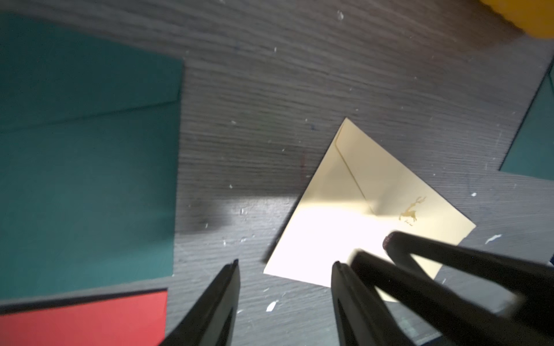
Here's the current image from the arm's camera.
[request] Is the gripper's left side, from the camera's view, the side facing the red envelope at (122, 321)?
[reply] yes
[request] Which direction, left or right, is a sideways-moving arm going if it passes over the red envelope at (122, 321) before the cream envelope at (366, 197)?
[reply] right
[request] A crop window starts centred on the image; to bring it closer to the cream envelope at (366, 197), should it slide left or right?
[reply] right
